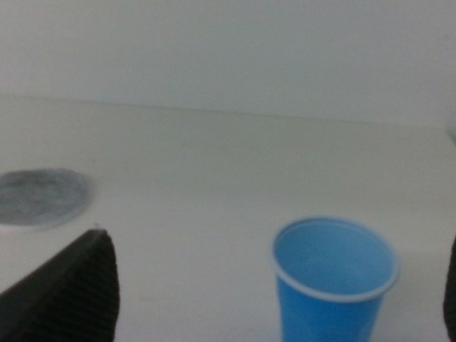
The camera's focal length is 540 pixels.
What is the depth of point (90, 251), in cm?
10.3
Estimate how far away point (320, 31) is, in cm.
61.2
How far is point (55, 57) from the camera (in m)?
0.630
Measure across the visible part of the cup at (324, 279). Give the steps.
Actual size ≈ 6.0 cm
Endpoints: (277, 279), (395, 279)
Apparent size = 395 - 277 = 118 px
